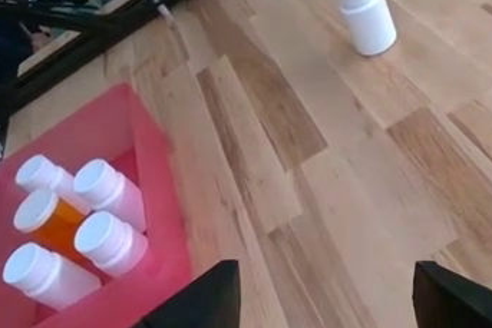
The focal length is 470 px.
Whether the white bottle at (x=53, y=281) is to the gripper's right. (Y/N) N
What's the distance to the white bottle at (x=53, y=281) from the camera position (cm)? 37.3
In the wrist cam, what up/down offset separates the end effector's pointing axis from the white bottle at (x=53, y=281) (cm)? 13.8 down
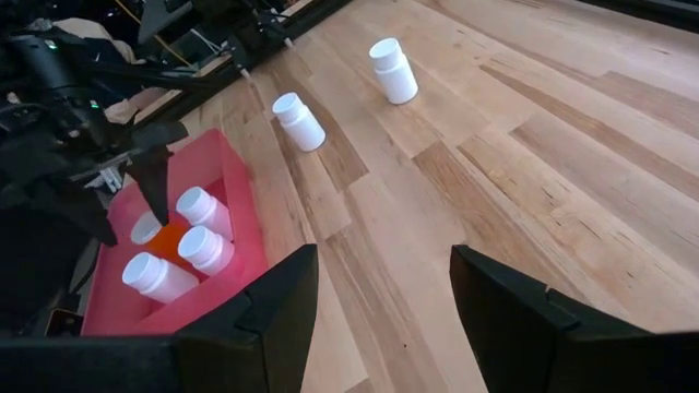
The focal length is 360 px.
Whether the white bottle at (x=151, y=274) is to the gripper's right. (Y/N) N
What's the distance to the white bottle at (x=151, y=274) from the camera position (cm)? 36.0
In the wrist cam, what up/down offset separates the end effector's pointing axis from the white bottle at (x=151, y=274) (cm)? 14.5 down
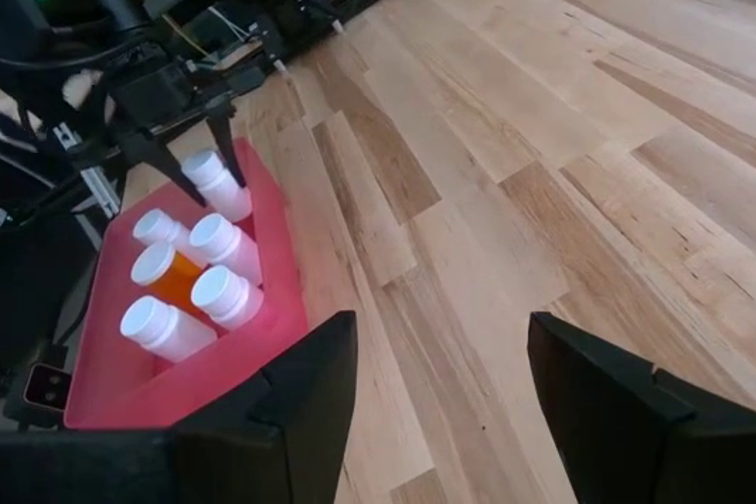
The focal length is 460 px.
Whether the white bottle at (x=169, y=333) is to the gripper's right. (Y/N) N
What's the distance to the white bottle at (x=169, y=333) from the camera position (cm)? 37.0
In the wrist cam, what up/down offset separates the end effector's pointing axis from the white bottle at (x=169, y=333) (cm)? 13.8 down
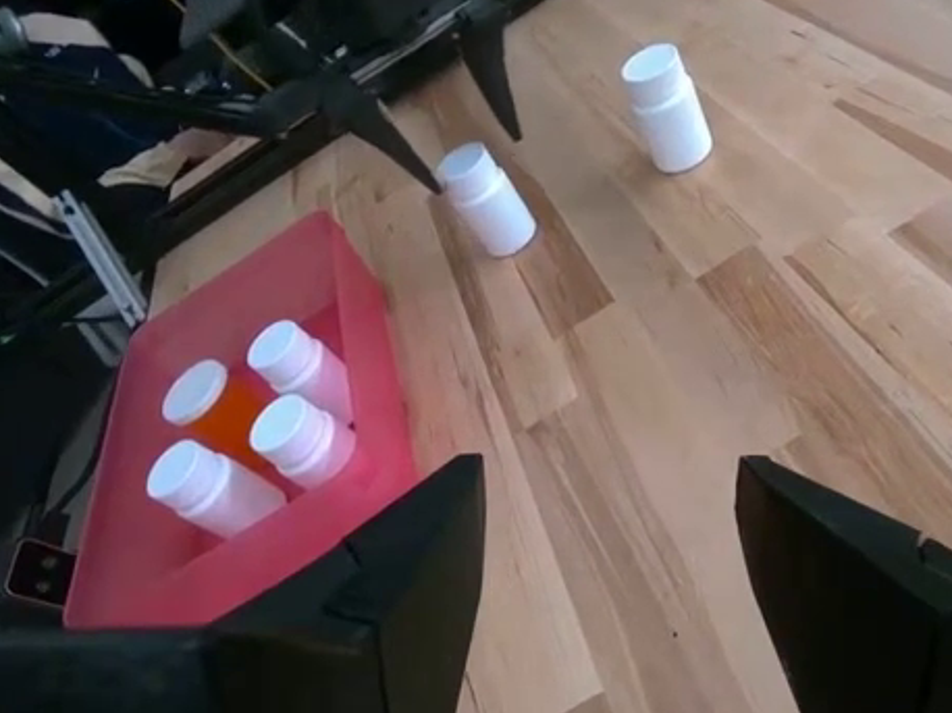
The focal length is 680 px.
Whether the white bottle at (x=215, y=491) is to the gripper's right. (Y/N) N
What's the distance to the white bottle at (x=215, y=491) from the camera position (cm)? 37.4
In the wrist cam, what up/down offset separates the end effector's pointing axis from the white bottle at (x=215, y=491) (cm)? 14.2 down
